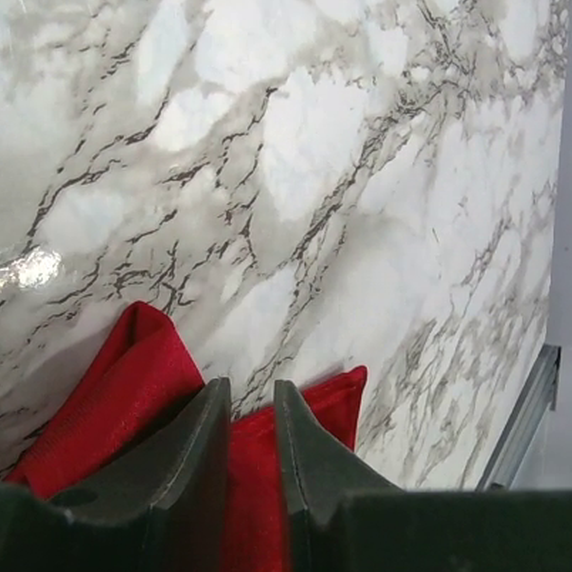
sideways offset of the red napkin @ (143, 376) from fingertips ... Left by 2.4cm.
